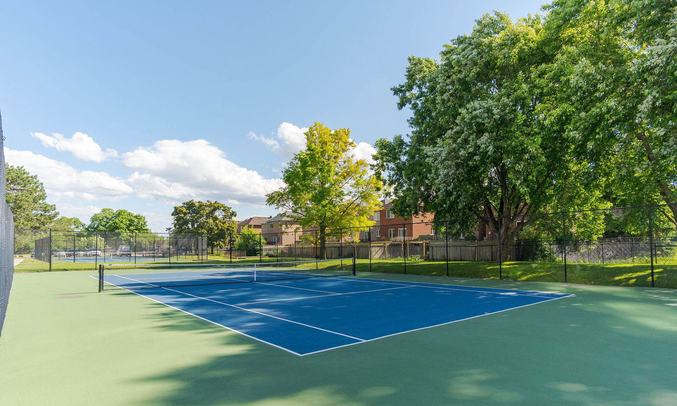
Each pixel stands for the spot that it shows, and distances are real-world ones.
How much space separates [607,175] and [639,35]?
638 cm

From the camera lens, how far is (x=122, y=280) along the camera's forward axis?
20053 mm

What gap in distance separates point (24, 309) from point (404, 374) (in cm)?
1136

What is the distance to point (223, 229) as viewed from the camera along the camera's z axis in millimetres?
62542

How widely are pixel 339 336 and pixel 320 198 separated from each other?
77.4ft

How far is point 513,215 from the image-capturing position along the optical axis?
22.2m

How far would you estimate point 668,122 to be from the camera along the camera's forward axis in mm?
12839

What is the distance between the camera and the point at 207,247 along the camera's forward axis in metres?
43.3

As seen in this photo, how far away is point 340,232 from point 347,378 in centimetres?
2463

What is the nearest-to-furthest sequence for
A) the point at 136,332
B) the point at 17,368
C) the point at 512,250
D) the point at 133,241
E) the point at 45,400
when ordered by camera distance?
1. the point at 45,400
2. the point at 17,368
3. the point at 136,332
4. the point at 512,250
5. the point at 133,241

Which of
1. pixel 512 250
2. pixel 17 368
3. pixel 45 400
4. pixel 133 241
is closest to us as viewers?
pixel 45 400

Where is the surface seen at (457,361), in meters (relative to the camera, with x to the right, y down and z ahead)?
(1.78, 2.37, 5.60)

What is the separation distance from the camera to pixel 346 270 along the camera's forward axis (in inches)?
1015

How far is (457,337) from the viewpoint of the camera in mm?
7031

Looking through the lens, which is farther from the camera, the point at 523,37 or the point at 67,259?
the point at 67,259

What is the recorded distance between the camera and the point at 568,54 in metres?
16.7

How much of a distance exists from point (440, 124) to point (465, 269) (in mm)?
8347

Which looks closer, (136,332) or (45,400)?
(45,400)

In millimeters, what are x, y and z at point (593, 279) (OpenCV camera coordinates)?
(11088, 3304, 16343)

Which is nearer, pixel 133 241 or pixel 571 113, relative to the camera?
pixel 571 113

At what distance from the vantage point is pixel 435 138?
22022 mm

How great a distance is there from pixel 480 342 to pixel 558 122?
13052mm

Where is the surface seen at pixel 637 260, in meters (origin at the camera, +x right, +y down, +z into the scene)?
(20.43, 3.95, 25.76)
